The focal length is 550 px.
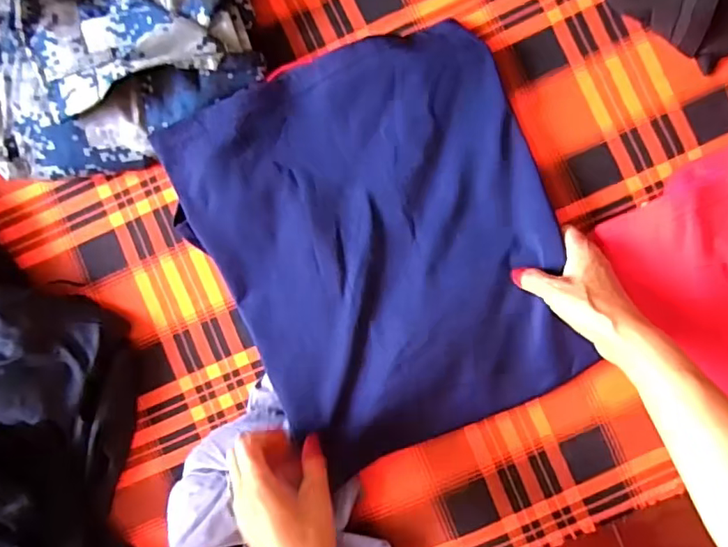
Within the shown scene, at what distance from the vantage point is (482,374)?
1.640 ft

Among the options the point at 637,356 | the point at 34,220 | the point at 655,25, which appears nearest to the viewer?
the point at 637,356

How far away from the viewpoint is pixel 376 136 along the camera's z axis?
1.664 ft

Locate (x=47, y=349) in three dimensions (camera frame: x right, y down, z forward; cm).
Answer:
(-29.0, 6.9, 52.5)

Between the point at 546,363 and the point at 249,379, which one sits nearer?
the point at 546,363

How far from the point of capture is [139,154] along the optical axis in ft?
1.74

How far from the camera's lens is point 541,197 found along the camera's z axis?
0.49 meters

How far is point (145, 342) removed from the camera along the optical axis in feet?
1.86

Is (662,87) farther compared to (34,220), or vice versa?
(34,220)

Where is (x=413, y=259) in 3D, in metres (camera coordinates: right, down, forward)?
(0.046, -0.014, 0.507)

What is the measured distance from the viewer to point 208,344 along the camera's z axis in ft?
1.83

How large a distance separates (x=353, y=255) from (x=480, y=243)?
11.8 centimetres

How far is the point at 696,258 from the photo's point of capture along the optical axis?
449mm

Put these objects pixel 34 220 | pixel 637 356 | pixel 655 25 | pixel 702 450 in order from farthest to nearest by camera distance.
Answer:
pixel 34 220, pixel 655 25, pixel 637 356, pixel 702 450

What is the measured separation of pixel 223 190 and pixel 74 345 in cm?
20.3

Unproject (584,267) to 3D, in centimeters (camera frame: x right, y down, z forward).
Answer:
(17.9, -0.5, 43.7)

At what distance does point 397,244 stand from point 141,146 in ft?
0.85

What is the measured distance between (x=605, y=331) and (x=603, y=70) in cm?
26.1

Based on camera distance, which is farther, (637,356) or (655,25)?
(655,25)

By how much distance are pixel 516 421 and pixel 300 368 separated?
21.0 centimetres

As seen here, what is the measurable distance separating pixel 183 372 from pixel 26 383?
0.429ft

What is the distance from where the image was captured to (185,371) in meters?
0.56

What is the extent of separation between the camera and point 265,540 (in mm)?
414
